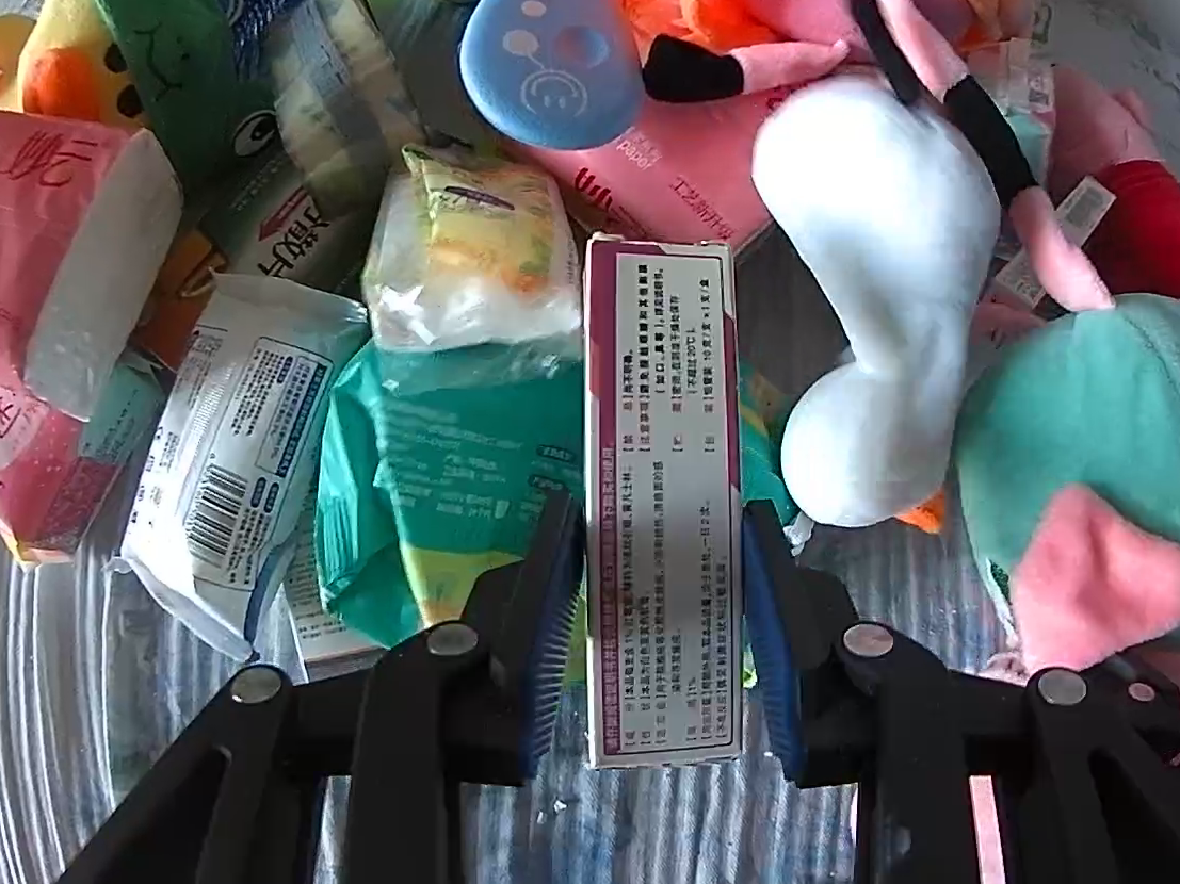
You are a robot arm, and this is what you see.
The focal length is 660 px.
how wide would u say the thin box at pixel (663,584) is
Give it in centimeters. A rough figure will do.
3cm
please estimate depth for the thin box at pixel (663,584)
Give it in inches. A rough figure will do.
4in
